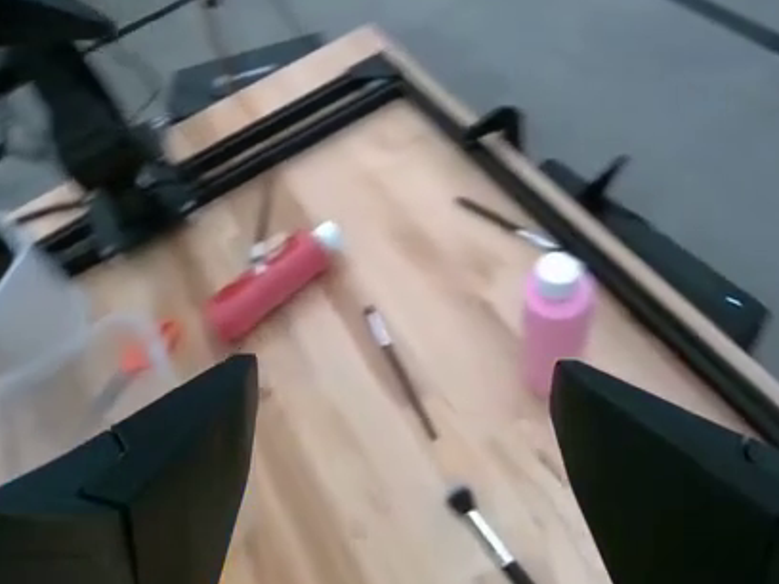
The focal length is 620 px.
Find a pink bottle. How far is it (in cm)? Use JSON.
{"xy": [562, 292], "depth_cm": 42.1}
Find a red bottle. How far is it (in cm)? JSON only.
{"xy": [294, 264], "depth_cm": 64.0}
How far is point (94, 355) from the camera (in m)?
0.683
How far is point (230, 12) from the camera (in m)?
2.777
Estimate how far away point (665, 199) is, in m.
1.692
